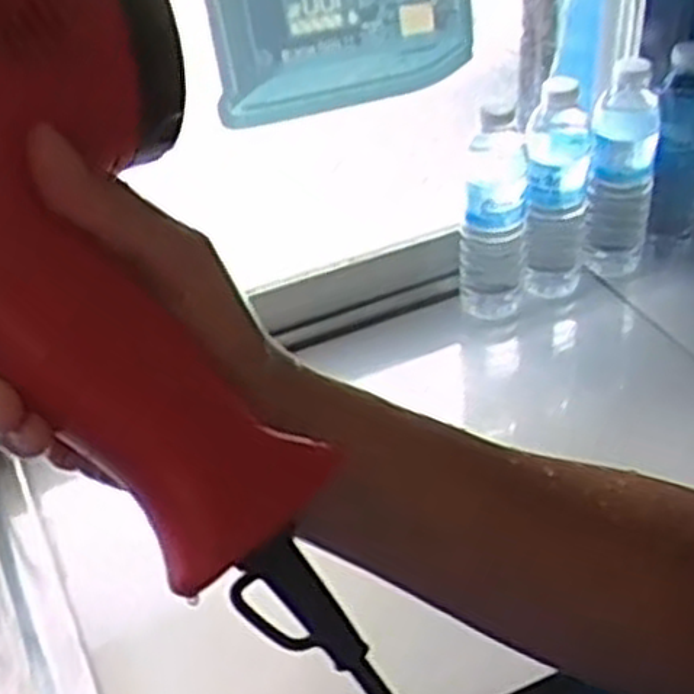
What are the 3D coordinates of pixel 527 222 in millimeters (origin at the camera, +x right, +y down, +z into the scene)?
(168, -115, 977)

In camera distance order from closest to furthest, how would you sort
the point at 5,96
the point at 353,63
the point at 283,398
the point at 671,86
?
the point at 5,96
the point at 283,398
the point at 353,63
the point at 671,86

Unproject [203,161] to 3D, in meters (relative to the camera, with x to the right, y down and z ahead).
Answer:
(-0.121, -0.156, 0.883)

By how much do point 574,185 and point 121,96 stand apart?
698 millimetres

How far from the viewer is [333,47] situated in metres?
0.850

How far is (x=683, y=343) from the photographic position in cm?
94.2

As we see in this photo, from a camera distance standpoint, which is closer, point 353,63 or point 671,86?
point 353,63

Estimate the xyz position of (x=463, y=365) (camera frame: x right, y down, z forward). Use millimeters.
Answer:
(114, 18, 1010)

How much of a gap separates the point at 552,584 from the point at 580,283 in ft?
2.276

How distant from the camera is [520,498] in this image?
14.06 inches

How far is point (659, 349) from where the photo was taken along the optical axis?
0.951m

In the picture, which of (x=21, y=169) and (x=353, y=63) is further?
(x=353, y=63)

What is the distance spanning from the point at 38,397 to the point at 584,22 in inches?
35.59

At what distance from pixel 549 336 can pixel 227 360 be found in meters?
0.734

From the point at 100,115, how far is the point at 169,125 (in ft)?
0.089

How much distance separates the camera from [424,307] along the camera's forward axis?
3.342 feet

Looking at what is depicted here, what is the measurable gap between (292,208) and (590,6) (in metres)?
0.375

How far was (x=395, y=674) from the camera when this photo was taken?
2.118 feet

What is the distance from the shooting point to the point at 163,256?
295 millimetres

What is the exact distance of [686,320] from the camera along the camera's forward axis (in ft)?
3.142

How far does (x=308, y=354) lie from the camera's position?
0.989m

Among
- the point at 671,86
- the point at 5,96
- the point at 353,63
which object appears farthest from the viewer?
the point at 671,86

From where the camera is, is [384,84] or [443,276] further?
[443,276]
